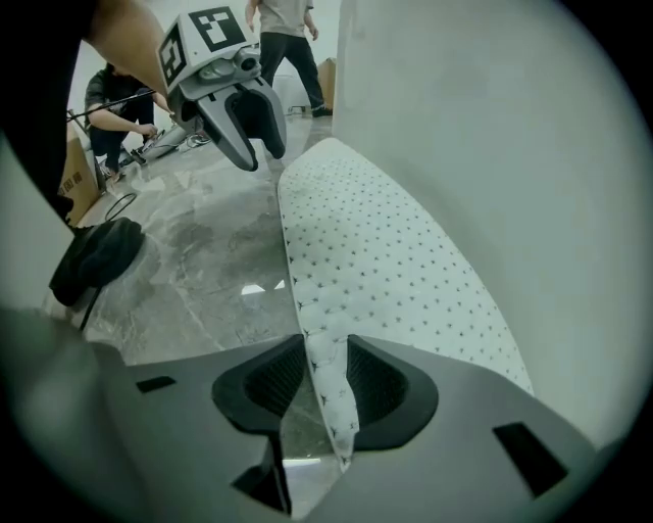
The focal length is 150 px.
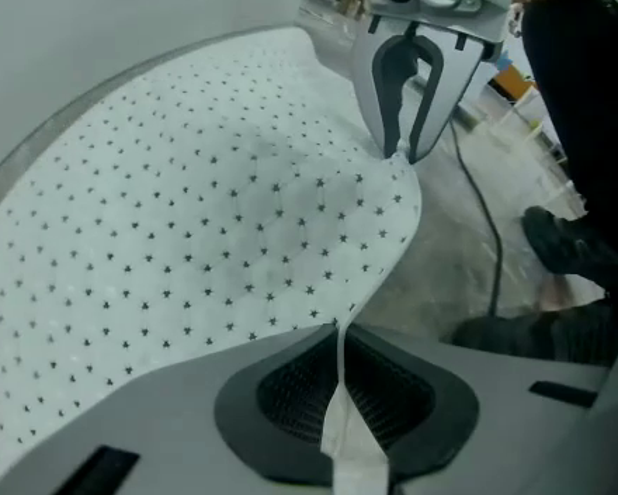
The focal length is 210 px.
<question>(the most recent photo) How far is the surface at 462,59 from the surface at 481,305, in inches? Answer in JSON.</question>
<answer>{"result_in": 9.1}</answer>
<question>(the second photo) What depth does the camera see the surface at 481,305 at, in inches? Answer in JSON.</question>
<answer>{"result_in": 7.2}</answer>
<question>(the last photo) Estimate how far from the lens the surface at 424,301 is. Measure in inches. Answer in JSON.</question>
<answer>{"result_in": 7.0}</answer>
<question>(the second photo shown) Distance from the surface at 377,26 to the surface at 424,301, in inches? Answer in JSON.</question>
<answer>{"result_in": 9.3}</answer>
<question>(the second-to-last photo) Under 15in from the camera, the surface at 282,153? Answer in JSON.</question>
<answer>{"result": true}</answer>
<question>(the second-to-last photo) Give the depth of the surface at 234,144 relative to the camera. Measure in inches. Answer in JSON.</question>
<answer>{"result_in": 5.0}</answer>
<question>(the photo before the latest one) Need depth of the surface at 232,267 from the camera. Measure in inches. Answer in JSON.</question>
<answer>{"result_in": 6.4}</answer>
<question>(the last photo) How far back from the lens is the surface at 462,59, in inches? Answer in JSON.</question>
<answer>{"result_in": 3.5}</answer>
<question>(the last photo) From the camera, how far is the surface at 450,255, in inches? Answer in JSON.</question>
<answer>{"result_in": 8.0}</answer>
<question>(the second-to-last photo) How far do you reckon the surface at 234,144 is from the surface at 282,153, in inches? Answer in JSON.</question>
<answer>{"result_in": 2.6}</answer>
